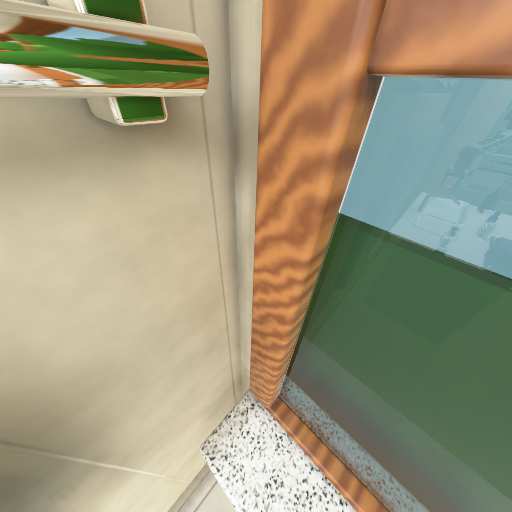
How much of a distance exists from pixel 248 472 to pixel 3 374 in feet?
1.818

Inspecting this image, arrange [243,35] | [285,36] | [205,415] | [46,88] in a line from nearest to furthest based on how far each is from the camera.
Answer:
[46,88] → [285,36] → [243,35] → [205,415]

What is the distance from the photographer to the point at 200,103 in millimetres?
202

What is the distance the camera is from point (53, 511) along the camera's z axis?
0.331 metres

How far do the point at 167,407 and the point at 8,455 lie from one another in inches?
10.21

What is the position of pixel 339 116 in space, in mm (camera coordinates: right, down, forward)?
(53, -89, 129)

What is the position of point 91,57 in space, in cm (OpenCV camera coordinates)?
(-6.7, -8.1, 8.3)

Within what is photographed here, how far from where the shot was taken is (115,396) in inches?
12.22

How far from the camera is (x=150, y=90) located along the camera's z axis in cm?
10.6

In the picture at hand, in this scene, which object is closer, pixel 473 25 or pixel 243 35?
pixel 473 25

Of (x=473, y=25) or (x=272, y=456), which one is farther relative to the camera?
(x=272, y=456)

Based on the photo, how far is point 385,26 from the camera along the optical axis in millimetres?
105

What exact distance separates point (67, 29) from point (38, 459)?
0.444m

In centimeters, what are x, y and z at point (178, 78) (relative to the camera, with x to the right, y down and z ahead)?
(-4.2, -9.6, 10.9)

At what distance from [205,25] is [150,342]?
1.236 feet

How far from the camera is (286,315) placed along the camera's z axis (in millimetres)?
278

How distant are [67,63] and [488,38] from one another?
174 mm

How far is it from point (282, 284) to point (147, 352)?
0.241m

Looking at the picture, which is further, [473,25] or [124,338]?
[124,338]

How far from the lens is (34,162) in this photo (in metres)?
0.141

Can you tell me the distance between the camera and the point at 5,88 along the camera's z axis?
7.5 centimetres

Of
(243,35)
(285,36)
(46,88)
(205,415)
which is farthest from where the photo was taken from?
(205,415)

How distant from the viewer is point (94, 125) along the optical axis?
6.06 inches
